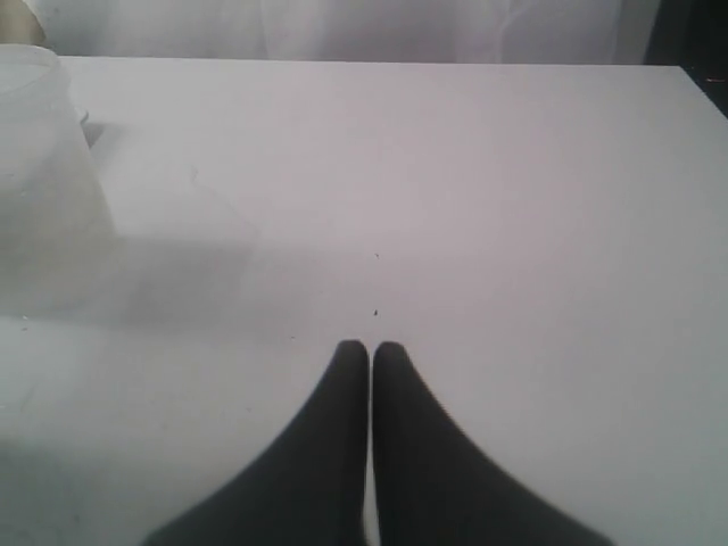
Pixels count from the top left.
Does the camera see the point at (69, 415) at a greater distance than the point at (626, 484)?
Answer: yep
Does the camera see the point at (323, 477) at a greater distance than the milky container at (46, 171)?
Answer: nope
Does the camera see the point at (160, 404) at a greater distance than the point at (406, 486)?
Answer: yep
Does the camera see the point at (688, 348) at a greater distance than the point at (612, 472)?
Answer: yep
